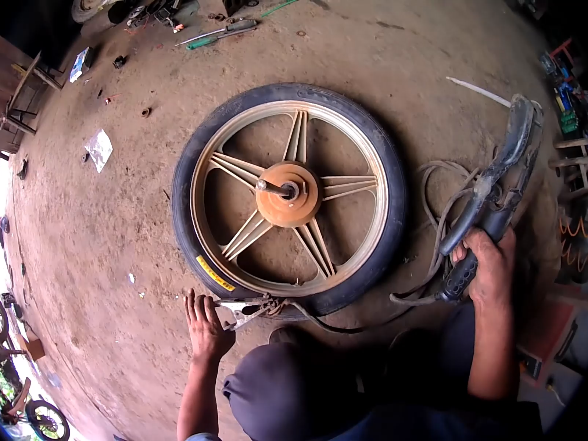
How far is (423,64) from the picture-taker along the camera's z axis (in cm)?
57.4

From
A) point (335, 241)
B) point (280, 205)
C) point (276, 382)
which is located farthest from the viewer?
point (335, 241)

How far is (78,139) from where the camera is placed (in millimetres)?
585

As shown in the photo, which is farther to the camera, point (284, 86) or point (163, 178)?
point (163, 178)

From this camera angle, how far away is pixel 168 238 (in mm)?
569

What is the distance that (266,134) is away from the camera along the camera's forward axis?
1.879 ft

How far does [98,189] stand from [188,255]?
1.623 feet

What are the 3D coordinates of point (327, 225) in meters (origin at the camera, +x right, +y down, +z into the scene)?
(0.083, 0.012, 0.564)

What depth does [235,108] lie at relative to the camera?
0.505 meters

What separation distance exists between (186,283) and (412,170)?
2.327 feet

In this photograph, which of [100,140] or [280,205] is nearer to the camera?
[280,205]

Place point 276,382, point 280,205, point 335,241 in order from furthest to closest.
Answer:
point 335,241 > point 280,205 > point 276,382

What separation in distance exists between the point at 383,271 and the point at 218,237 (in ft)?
1.374

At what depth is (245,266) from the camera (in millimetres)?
572

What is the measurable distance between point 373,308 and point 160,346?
679 millimetres

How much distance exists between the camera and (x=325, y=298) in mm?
496

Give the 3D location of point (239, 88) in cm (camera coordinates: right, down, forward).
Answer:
(-15.9, -39.5, 58.0)

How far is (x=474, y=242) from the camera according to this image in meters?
0.194

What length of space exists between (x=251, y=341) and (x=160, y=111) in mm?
772

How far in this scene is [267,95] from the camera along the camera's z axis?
1.650 ft

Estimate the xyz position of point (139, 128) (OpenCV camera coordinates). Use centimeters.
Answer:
(-51.3, -30.8, 58.1)

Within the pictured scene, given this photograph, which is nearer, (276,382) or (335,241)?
(276,382)

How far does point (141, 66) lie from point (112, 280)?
83.8 centimetres
